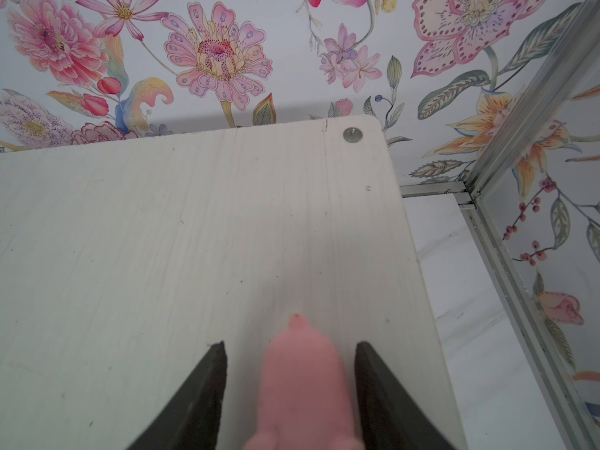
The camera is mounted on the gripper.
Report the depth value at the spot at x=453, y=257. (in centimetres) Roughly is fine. 48cm
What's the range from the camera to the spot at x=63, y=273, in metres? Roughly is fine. 0.13m
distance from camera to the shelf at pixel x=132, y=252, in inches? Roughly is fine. 5in
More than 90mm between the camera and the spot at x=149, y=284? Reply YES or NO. YES
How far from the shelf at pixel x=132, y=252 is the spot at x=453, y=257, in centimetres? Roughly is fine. 51cm
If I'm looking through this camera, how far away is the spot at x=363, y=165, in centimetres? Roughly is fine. 15cm
